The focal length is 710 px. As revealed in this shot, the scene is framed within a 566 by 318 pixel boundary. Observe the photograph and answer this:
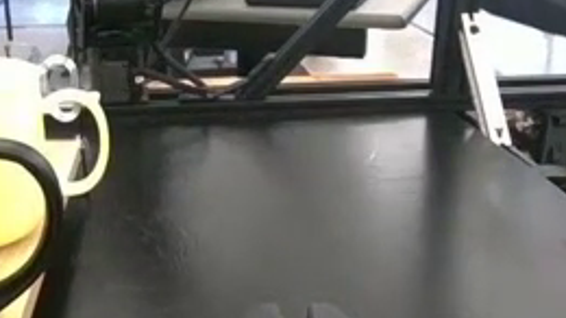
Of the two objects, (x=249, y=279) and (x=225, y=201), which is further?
(x=225, y=201)

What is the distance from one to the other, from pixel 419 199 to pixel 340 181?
7.0 centimetres

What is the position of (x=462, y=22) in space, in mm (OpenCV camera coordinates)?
(192, -145, 795)

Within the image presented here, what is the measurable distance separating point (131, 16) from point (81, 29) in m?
0.05

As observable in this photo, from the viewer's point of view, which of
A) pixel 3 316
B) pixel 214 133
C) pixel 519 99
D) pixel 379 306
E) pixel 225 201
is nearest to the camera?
pixel 3 316

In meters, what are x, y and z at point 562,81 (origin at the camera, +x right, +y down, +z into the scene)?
(0.329, -0.089, 0.871)

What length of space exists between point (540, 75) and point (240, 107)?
0.37m

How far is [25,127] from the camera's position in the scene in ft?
1.23

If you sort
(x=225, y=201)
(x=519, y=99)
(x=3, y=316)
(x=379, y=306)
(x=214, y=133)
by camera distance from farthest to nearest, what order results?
(x=519, y=99) > (x=214, y=133) > (x=225, y=201) > (x=379, y=306) > (x=3, y=316)

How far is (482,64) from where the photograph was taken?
0.78 meters

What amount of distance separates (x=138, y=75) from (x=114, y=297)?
38.8cm

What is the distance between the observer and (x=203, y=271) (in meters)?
0.46

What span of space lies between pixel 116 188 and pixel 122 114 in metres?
0.18

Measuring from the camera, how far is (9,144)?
0.28m

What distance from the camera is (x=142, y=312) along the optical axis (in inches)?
16.22

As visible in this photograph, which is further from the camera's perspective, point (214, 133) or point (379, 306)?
point (214, 133)

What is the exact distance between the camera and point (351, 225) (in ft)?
1.76

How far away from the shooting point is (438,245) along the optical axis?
0.51m

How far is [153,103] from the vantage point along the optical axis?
771 millimetres

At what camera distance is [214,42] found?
1.04 meters

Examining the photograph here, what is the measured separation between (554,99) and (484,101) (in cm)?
12.9

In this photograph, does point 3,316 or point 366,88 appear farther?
point 366,88

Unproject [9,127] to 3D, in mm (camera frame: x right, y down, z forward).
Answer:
(-144, -17, 364)
